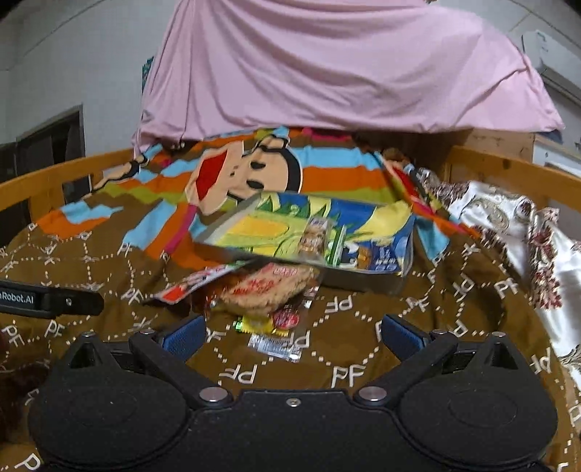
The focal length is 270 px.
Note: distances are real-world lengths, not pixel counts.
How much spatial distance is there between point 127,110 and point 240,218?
3.577ft

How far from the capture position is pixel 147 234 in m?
0.450

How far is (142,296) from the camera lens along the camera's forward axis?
0.311 m

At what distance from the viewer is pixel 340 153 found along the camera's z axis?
0.703m

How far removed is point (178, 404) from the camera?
0.049m

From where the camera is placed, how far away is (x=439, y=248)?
1.285 ft

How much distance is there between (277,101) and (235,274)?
2.263 feet

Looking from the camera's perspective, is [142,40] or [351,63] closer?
[351,63]

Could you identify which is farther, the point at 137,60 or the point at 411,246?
the point at 137,60

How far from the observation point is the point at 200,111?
876mm

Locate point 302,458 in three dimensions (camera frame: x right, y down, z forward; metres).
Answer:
(0.002, 0.037, 0.038)

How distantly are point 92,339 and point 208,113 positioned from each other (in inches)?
38.98

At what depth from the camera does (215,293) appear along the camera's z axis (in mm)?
317

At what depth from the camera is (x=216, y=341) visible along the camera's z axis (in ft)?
0.864

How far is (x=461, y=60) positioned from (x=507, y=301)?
76.4 centimetres

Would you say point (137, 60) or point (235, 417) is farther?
point (137, 60)

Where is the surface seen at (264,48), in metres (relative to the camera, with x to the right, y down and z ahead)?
(-0.103, -0.718, 0.765)
